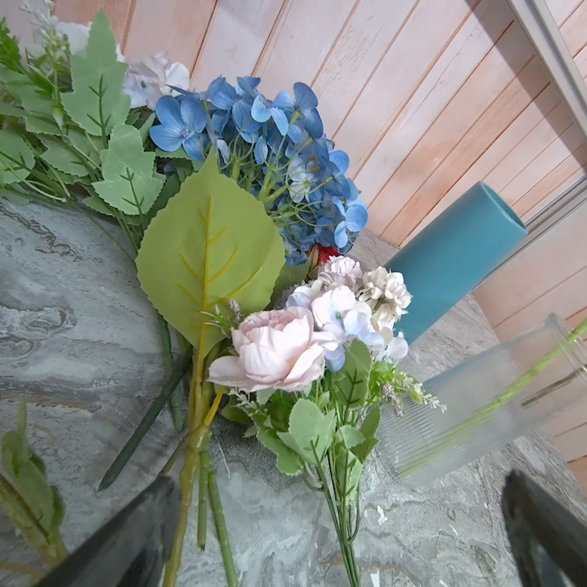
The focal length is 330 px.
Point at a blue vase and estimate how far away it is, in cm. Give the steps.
Pixel: (466, 241)
Edges: (421, 231), (472, 289)
Apparent span = √((472 − 421)² + (289 − 231)²) = 77 px
Real span ≈ 8.1 cm
Depth = focal length × real span / apparent span = 330 × 8.1 / 77 = 34.7 cm
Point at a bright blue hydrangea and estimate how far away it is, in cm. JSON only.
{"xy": [281, 157], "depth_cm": 29.5}
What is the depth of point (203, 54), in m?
0.412
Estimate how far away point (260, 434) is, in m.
0.212
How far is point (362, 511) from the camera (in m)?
0.292
